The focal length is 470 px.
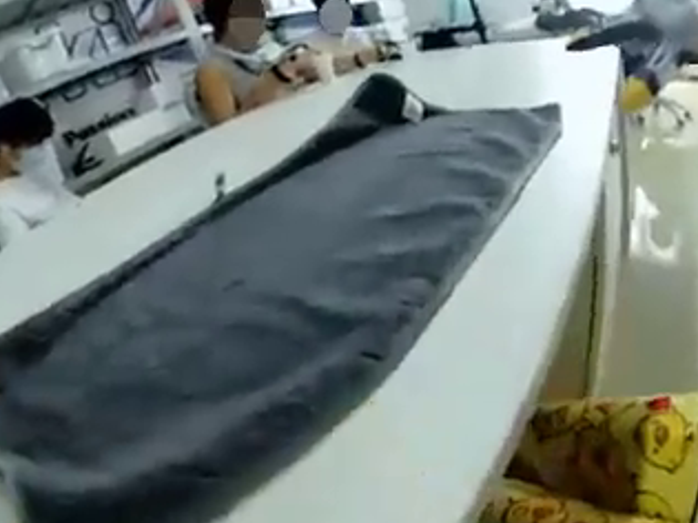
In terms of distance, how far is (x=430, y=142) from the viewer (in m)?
0.574

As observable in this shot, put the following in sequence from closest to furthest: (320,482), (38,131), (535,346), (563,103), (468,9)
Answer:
(320,482), (535,346), (563,103), (38,131), (468,9)

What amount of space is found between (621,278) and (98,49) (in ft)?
12.146

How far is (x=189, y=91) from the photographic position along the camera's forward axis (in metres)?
2.855

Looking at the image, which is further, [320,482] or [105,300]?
[105,300]

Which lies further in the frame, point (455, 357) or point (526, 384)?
point (455, 357)

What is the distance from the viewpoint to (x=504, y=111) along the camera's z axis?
2.115 ft

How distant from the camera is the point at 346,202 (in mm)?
447

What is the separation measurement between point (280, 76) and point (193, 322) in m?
1.578

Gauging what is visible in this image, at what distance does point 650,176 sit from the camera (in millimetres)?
2394

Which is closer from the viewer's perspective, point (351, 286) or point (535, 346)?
point (535, 346)

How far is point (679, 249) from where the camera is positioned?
1708 mm

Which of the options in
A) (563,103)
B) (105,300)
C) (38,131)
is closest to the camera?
(105,300)

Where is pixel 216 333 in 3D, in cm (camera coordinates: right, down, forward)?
(-8.9, 4.7, 30.0)

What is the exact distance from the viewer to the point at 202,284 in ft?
1.215

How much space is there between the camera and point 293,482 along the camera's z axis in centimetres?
18.8

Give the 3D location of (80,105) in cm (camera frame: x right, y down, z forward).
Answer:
(-190.9, -123.4, 290.4)

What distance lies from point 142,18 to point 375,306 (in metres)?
4.044

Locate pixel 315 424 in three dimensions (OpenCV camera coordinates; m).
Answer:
(-0.015, 0.078, 0.216)

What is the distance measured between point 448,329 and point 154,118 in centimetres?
283.6

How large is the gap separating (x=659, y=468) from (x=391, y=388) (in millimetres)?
367

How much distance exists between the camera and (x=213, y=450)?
192mm

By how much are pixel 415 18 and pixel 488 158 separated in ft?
18.739
